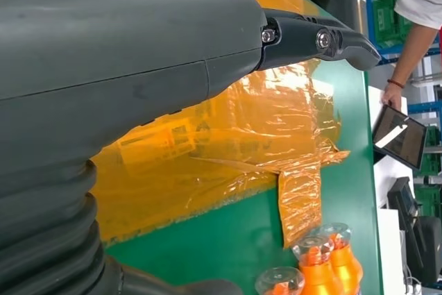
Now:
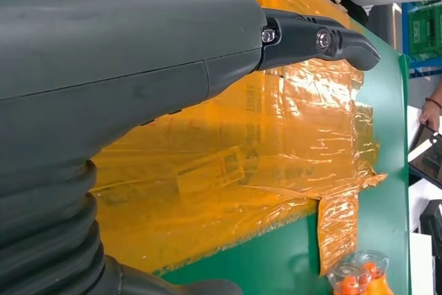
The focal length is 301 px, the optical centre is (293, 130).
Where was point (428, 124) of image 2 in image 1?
[391, 104]
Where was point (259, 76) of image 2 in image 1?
hidden
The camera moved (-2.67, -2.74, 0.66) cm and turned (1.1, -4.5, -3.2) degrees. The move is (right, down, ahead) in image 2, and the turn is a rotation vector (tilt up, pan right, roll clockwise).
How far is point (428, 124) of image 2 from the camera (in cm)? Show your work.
In image 1: (391, 104)
Lens distortion: small
Corrected for the turn = (391, 104) rotated by (-1.1, 4.5, 3.2) degrees = (419, 115)
Shift in x = 419 - 428 = -9 px, too small to triangulate
Depth ~ 92.8 cm
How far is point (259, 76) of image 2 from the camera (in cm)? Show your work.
In image 1: hidden, so can't triangulate
Depth ~ 33.0 cm
